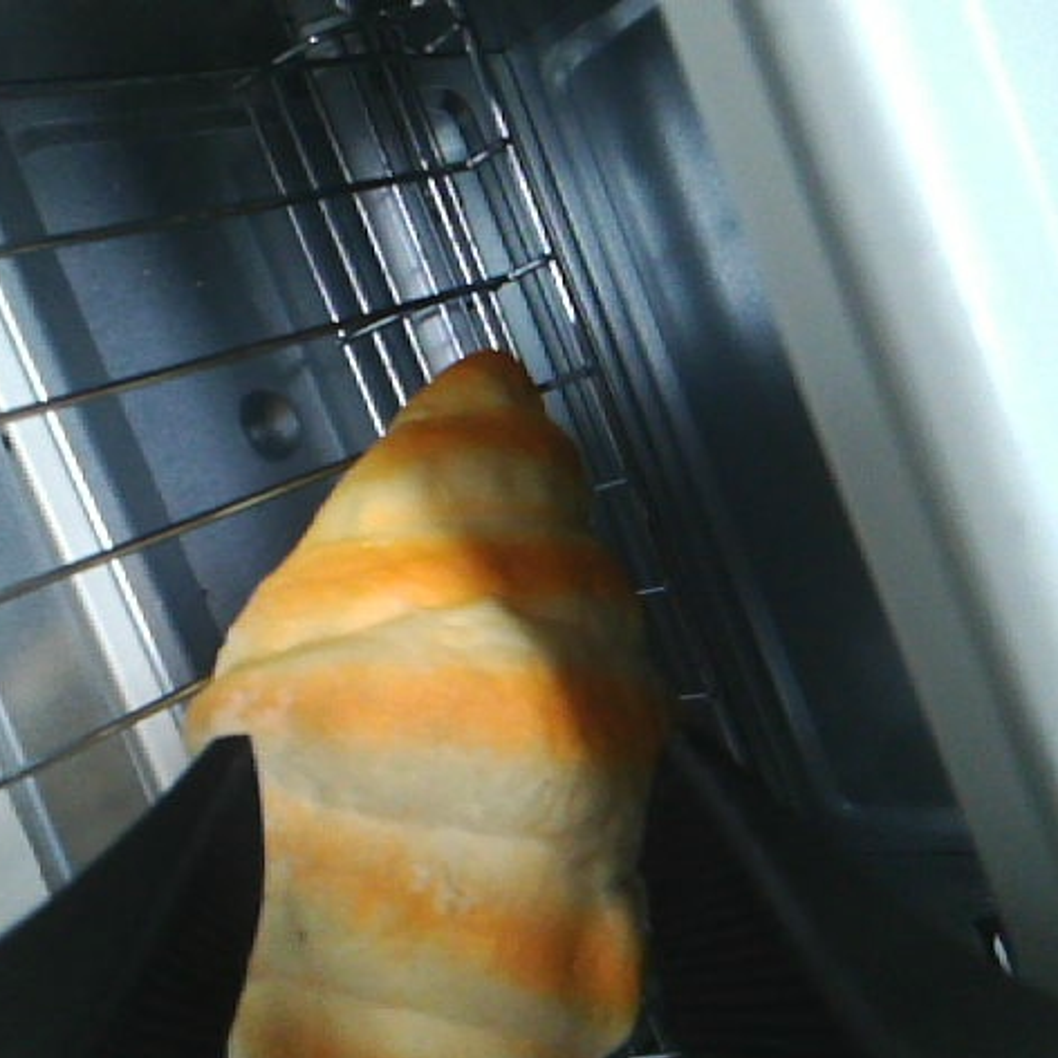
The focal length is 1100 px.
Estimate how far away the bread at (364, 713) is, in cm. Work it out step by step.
Actual size: about 5.4 cm
Endpoints: (191, 713), (662, 713)
Size in the image = 662 - 191 = 471 px
Distance from the camera = focal length * actual size / size in the image = 1100 * 5.4 / 471 = 12.6 cm
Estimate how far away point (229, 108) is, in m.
0.246
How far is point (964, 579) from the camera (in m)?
0.074
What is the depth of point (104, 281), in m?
0.213
